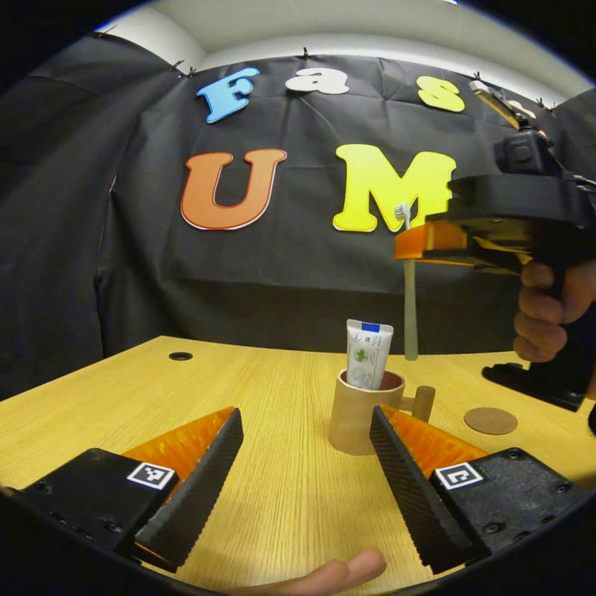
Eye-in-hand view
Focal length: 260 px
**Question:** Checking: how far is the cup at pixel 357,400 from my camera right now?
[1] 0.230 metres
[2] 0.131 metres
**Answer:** 1

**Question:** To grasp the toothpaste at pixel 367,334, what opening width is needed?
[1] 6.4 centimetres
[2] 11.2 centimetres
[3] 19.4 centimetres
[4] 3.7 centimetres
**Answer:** 4

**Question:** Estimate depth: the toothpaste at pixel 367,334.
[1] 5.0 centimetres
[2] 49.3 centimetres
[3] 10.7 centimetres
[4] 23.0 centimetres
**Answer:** 4

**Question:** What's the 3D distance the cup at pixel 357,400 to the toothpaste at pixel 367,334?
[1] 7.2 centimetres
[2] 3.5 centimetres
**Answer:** 1

